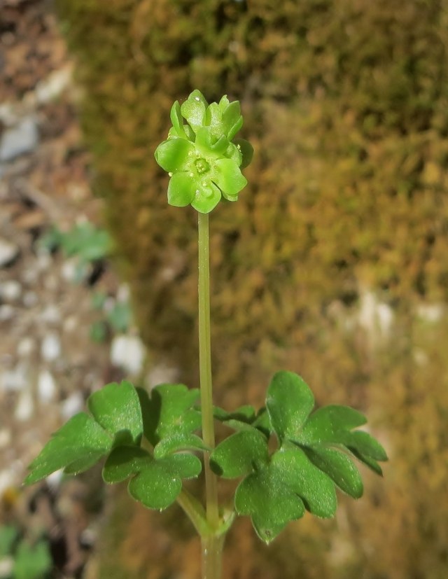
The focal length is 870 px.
Compared with the green plant at column 80, row 245, is the leaf at column 150, row 475 farther from the camera?
A. No
B. Yes
Answer:
A.
what depth is the small green flower at
A. 229 millimetres
B. 60 millimetres
C. 117 millimetres
D. 446 millimetres
Answer:
B.
Seen from the camera, which is farther off, the spot at pixel column 141, row 484 or the spot at pixel column 359, row 123?
A. the spot at pixel column 359, row 123
B. the spot at pixel column 141, row 484
Answer:
A.
How far away does the spot at pixel column 376, row 297 sit from the point where this was shot?
A. 119 millimetres
B. 444 millimetres
C. 860 millimetres
D. 230 millimetres
Answer:
A.
Is the separation between the spot at pixel column 285, row 25 and the camera under 60 millimetres?
A. Yes
B. No
Answer:
B.
Please estimate how far the small green flower at column 204, row 153 lies from the leaf at column 150, row 475.
A. 23 millimetres
B. 50 millimetres
Answer:
A.
